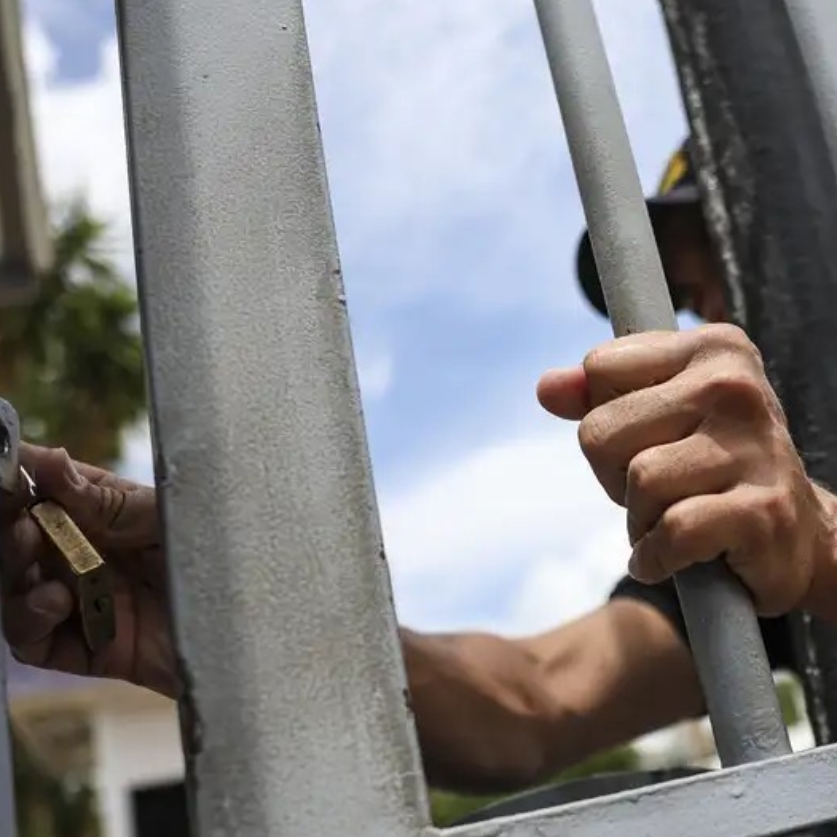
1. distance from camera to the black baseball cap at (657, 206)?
57.9 in
